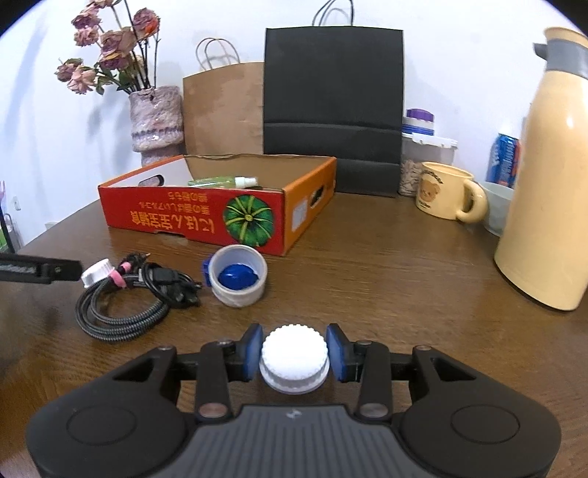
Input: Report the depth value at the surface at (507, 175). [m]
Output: 0.439
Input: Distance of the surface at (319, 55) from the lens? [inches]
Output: 14.8
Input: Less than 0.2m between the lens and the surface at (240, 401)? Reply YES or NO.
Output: YES
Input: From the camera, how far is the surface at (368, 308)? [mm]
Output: 217
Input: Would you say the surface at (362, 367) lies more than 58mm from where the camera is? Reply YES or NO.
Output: YES
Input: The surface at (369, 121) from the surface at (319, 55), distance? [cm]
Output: 15.3
